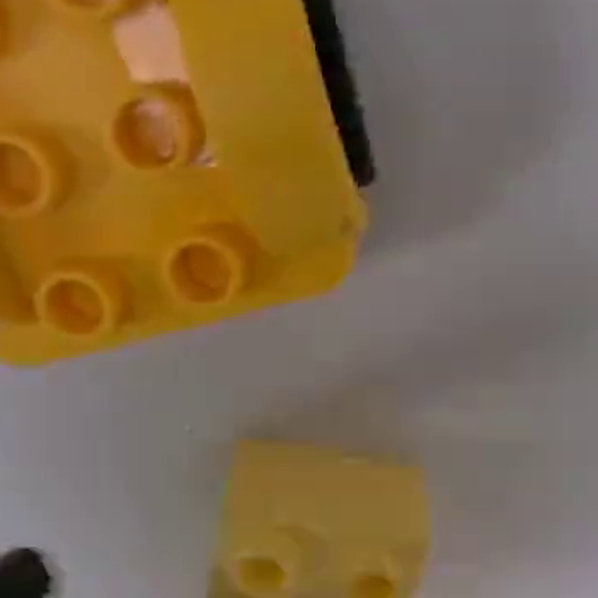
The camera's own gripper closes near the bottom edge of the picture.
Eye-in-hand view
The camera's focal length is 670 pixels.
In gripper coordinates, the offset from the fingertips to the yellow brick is 0.2 inches to the left, 0.0 inches up and 0.2 inches forward.
